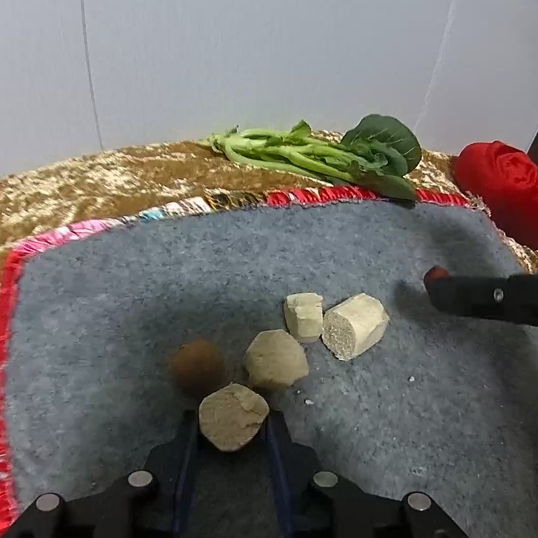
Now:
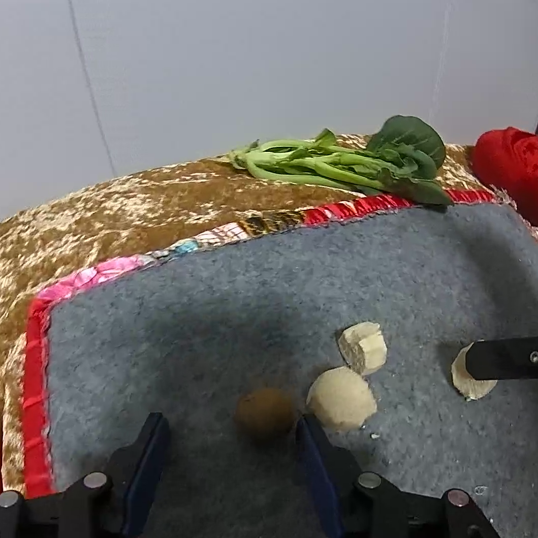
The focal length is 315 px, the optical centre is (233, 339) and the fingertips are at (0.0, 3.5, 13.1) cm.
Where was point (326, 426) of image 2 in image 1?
[257, 382]
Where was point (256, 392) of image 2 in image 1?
[191, 344]
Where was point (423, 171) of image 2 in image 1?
[394, 168]
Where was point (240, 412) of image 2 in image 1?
[175, 360]
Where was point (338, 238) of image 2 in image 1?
[297, 219]
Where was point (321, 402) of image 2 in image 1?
[253, 359]
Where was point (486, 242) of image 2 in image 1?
[451, 241]
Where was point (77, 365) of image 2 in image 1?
[39, 309]
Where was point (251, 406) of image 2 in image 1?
[184, 354]
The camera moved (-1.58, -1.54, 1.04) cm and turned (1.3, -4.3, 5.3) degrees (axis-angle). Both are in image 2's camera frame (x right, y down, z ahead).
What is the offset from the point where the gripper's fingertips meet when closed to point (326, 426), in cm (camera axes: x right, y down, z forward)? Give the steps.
Same point in image 1: (257, 382)
Lens distortion: too large to triangulate
Estimated depth ≈ 11.7 cm
Right of the camera ≈ 3.7 cm
Down from the camera ≈ 3.4 cm
Offset = (right, down, depth) - fingertips = (3.7, 3.4, 11.7) - (0.0, 3.5, 13.1) = (3.7, -0.1, -1.4) cm
Between the fingers? maybe
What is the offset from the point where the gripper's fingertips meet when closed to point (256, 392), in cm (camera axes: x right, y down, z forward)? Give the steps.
Same point in image 1: (191, 344)
Lens distortion: small
With the camera's turn undone = (191, 344) rotated by (-1.3, 4.3, -5.3) degrees = (216, 354)
Disparity in x = 216 - 256 = -40 px
Pixels from centre = 216 - 233 = -17 px
Depth = (focal length * move right - pixels from centre * move ahead) / disparity = (315 * (-1.58) - (-17) * 1.04) / (-40) = (-497.7 - (-17.68)) / (-40) = -480.02 / (-40) = 12.0 cm
Right of the camera = (x - centre x) * depth / focal length = (256 - 233) * 12.0 / 315 = 0.9 cm
Down from the camera = (y - centre y) * depth / focal length = (392 - 339) * 12.0 / 315 = 2.0 cm
Offset = (right, down, depth) - fingertips = (0.9, 2.0, 12.0) - (0.0, 3.5, 13.1) = (0.9, -1.5, -1.1) cm
Between the fingers? maybe
